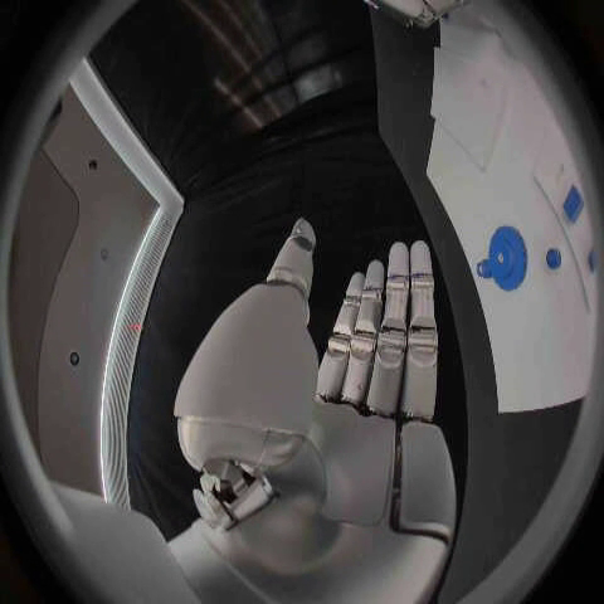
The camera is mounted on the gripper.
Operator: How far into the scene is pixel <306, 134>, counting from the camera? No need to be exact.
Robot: around 1027 millimetres
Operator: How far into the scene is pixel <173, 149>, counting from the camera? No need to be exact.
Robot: around 1040 millimetres
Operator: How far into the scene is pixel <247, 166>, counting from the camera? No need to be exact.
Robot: around 1216 millimetres
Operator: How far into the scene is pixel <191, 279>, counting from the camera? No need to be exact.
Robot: around 971 millimetres
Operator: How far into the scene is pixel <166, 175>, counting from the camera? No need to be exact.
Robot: around 1195 millimetres
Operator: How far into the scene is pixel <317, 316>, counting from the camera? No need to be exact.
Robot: around 670 millimetres
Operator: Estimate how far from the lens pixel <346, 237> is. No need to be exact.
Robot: around 745 millimetres
